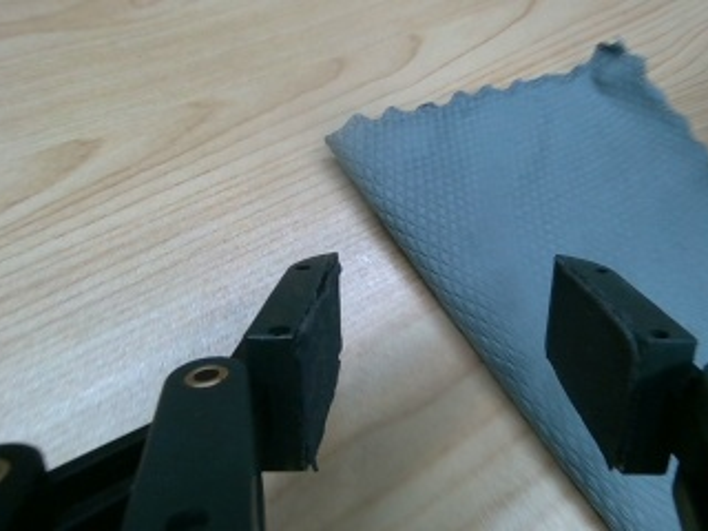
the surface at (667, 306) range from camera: 13 centimeters
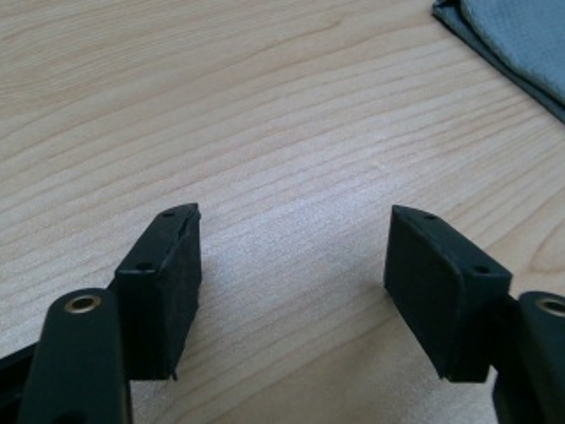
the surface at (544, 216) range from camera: 13 centimeters
